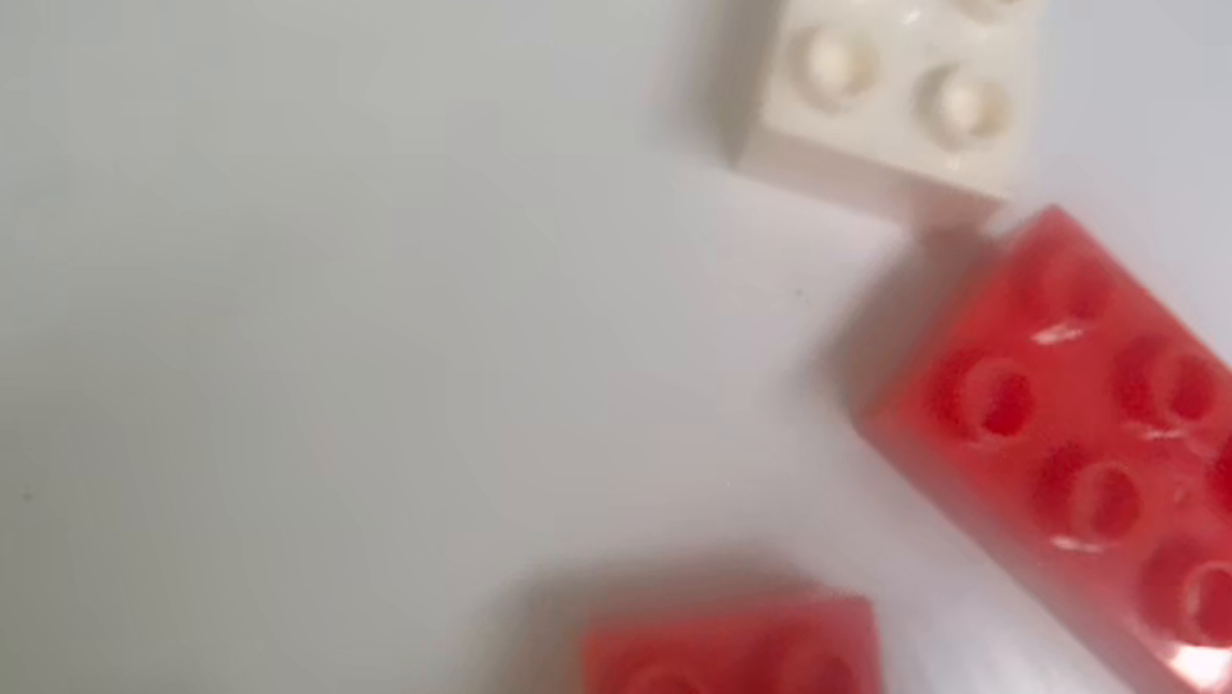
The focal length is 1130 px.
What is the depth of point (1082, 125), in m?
0.16
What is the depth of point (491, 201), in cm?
14.0
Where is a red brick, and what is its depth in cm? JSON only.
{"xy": [1146, 498], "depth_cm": 12.5}
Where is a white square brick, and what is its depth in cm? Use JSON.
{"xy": [893, 43], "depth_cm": 13.2}
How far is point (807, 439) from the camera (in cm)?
14.2
